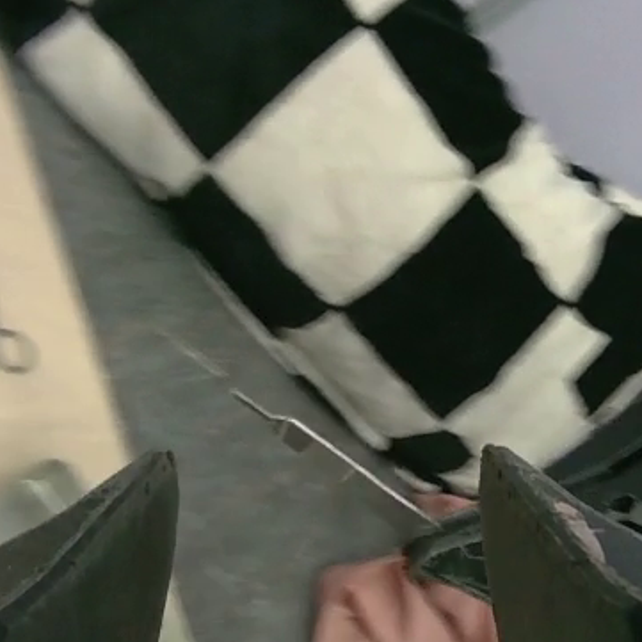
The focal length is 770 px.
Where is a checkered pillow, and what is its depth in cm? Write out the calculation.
Location: (457, 281)
Endpoints: (206, 263), (473, 34)
Apparent size = √((473 - 206)² + (263 - 34)²) = 352 px
Actual size ≈ 27.8 cm
Distance = focal length × actual size / apparent size = 770 × 27.8 / 352 = 60.8 cm
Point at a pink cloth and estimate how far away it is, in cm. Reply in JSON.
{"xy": [404, 633], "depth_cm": 61.0}
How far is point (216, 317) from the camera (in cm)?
63.5
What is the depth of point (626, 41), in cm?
81.7
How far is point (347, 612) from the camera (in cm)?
59.1
